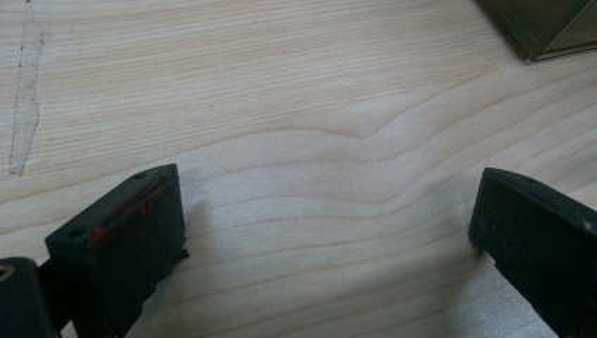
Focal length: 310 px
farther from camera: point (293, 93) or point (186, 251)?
point (293, 93)
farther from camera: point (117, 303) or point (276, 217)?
point (276, 217)
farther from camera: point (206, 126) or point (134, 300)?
point (206, 126)
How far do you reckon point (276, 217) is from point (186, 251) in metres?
0.037
